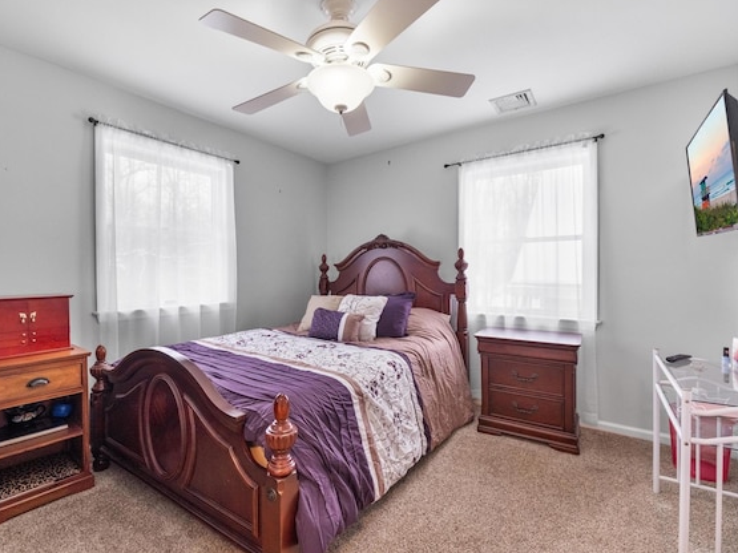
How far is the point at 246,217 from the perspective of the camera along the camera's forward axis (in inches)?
141

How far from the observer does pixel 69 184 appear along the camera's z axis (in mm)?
2400

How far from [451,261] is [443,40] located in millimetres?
1975

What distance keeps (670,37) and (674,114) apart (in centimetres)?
69

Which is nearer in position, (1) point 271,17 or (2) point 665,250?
(1) point 271,17

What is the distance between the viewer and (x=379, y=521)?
188 centimetres

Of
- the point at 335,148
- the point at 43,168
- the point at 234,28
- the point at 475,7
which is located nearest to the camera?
the point at 234,28

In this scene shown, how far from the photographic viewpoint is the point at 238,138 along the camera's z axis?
138 inches

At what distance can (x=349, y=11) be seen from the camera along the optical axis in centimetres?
180

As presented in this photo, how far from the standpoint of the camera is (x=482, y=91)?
2.86 metres

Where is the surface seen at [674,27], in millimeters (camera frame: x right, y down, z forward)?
(1666, -1365, 2172)

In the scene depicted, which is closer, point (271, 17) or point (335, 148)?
point (271, 17)

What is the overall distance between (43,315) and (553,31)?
328cm

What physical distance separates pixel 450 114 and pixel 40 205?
3078mm

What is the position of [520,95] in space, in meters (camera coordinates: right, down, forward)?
(1.14, -1.37, 2.93)

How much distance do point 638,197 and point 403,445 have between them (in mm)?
2454

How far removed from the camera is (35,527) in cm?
177

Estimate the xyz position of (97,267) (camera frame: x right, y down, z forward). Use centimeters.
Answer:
(-186, -6, 248)

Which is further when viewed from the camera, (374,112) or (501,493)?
(374,112)

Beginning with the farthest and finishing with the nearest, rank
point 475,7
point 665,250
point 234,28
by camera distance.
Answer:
point 665,250 → point 475,7 → point 234,28

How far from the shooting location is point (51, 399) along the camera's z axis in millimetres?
2138

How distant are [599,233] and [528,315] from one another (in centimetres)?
83

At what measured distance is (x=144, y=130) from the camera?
2.74m
